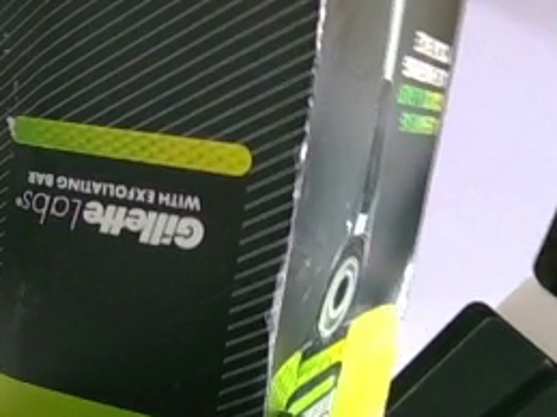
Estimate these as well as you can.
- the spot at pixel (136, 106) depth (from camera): 122 mm
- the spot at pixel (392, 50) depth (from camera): 145 mm
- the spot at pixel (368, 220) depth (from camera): 153 mm
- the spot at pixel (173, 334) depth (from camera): 123 mm
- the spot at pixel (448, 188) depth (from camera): 776 mm
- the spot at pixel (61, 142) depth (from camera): 125 mm
